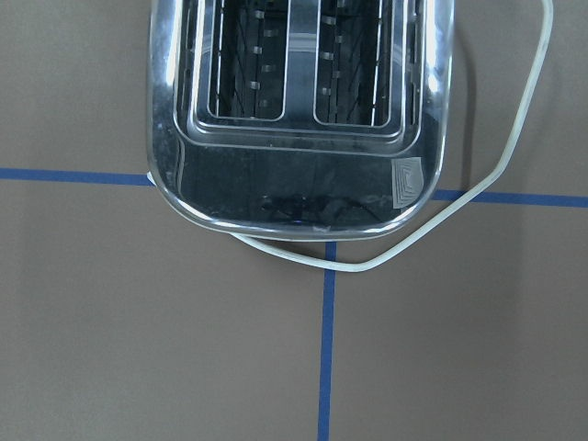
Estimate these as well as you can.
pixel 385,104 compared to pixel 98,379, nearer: pixel 385,104
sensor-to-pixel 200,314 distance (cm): 38.7
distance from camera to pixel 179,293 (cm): 38.8
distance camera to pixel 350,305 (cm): 39.0
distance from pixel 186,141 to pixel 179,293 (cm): 21.2
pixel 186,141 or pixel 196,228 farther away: pixel 196,228
